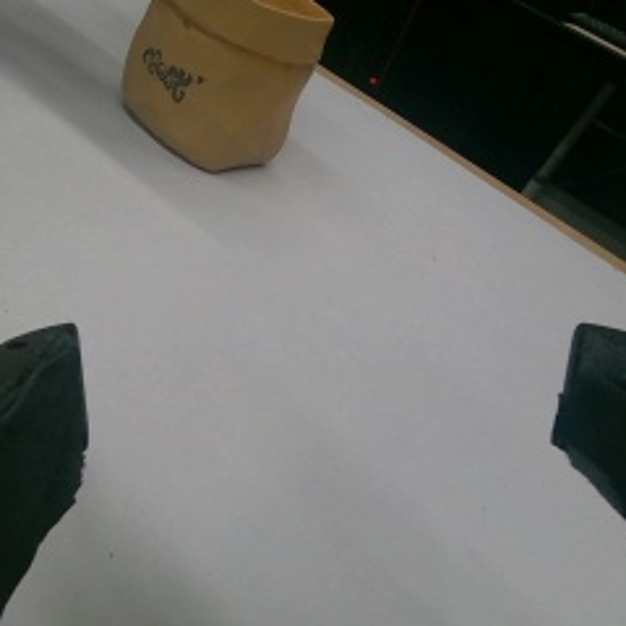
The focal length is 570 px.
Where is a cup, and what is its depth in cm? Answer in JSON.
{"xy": [228, 79], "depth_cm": 23.9}
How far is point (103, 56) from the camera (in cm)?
32.6
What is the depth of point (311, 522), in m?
0.145
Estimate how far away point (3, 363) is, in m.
0.076
